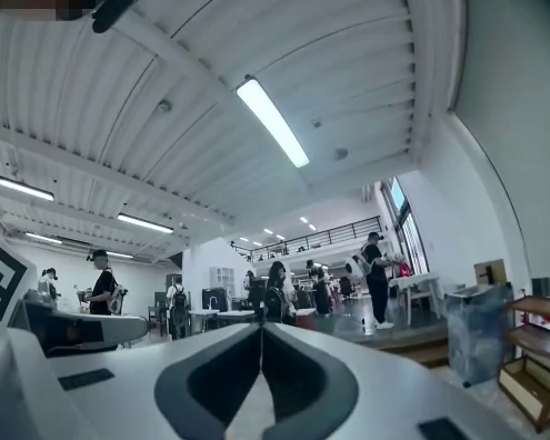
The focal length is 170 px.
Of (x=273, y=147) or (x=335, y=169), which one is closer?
(x=273, y=147)

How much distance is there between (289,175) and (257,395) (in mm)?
2908

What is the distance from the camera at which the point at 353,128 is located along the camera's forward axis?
1.963 metres

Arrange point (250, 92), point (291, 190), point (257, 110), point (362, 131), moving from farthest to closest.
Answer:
1. point (291, 190)
2. point (362, 131)
3. point (257, 110)
4. point (250, 92)

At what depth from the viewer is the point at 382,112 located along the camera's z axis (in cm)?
173.5

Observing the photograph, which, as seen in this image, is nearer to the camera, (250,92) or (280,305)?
(250,92)

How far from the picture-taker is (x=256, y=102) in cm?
124.9

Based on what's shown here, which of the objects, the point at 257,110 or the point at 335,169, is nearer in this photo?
the point at 257,110

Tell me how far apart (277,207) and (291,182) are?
62.9cm

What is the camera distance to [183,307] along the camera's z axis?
3133mm

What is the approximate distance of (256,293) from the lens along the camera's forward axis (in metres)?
3.635

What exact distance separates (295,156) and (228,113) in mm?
851

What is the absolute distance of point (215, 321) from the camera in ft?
10.896

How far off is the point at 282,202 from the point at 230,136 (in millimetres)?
1695

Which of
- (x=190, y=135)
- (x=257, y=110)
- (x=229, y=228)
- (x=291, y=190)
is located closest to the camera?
(x=257, y=110)

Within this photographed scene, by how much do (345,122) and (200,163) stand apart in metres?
1.931

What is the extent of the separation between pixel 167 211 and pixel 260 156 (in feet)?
7.512

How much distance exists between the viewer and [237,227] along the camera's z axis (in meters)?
3.757

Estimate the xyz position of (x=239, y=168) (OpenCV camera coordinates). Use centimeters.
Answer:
(-51.1, -76.5, 240.6)

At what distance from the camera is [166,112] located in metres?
1.384

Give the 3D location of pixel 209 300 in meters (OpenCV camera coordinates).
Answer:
(-1.619, 1.984, 3.665)

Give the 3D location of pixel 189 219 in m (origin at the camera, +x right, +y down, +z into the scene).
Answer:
(-1.928, -0.045, 3.525)

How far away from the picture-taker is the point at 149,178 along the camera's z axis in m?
2.157
